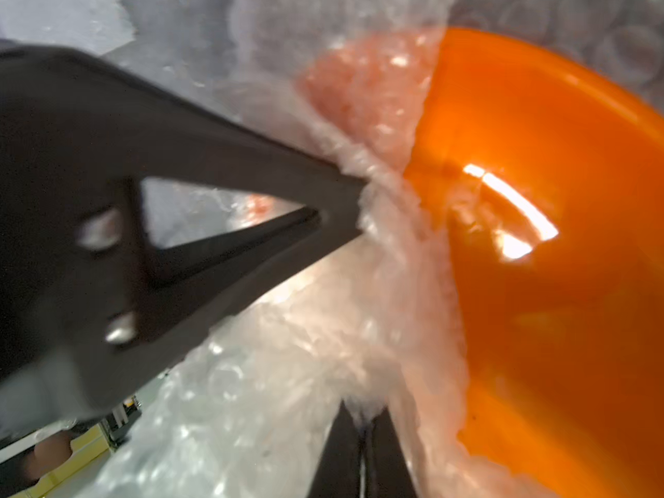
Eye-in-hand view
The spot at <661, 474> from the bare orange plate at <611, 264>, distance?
roughly 5 centimeters
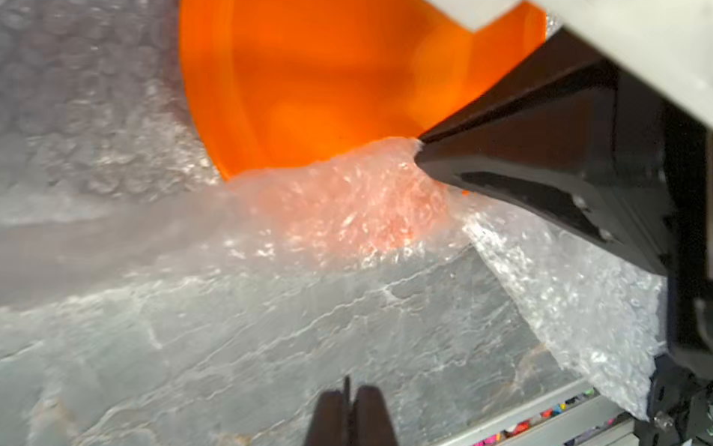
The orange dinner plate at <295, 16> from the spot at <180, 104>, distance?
roughly 5 centimeters
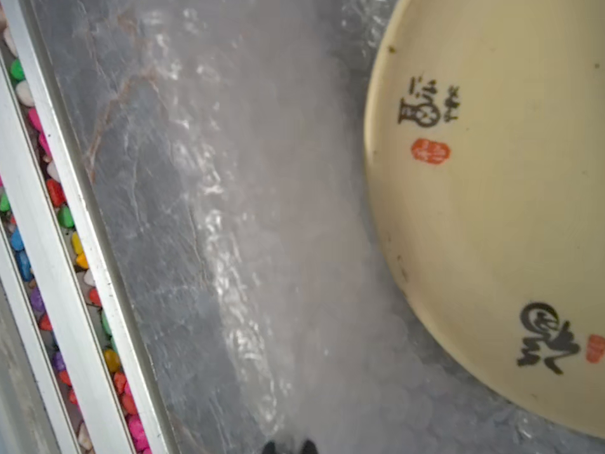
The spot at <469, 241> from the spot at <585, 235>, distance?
roughly 3 centimeters
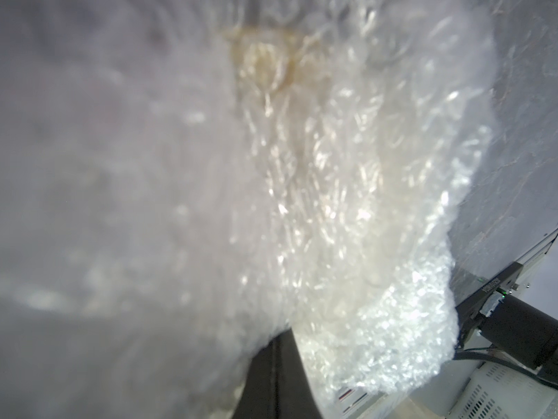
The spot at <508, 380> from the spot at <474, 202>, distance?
roughly 59 centimeters
